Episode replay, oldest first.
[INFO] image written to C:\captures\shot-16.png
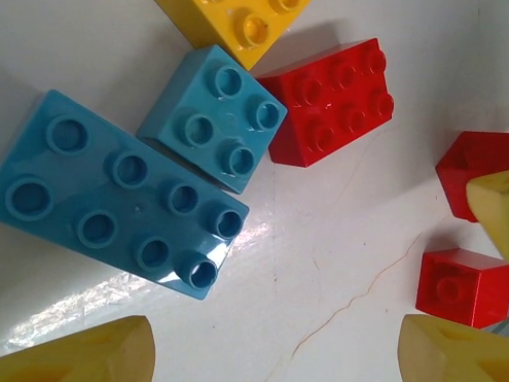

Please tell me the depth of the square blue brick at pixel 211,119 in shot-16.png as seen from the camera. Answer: Approximately 109 millimetres.
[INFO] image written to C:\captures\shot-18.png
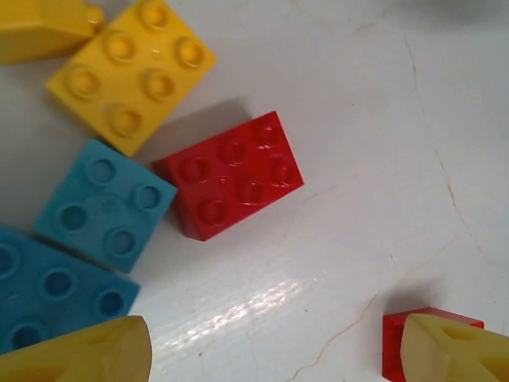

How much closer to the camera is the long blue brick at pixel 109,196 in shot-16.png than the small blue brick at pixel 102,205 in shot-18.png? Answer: 24 millimetres.
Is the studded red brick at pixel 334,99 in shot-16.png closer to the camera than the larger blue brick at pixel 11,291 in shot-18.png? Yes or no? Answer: No.
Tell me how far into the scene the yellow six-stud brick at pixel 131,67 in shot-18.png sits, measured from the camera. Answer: Approximately 128 millimetres.
